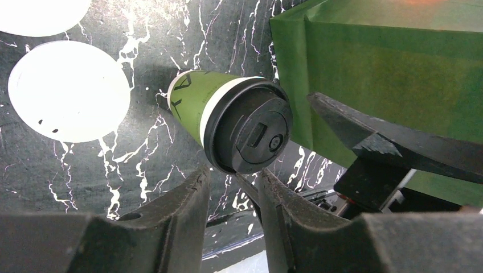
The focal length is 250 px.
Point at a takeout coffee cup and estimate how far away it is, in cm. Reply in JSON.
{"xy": [230, 108], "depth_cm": 18.8}
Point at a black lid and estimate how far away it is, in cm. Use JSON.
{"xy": [250, 119], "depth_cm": 18.4}
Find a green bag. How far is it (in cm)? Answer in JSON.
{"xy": [386, 54], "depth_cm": 22.1}
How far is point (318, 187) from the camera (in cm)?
60.1
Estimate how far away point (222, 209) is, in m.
0.41
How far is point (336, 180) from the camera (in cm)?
64.8
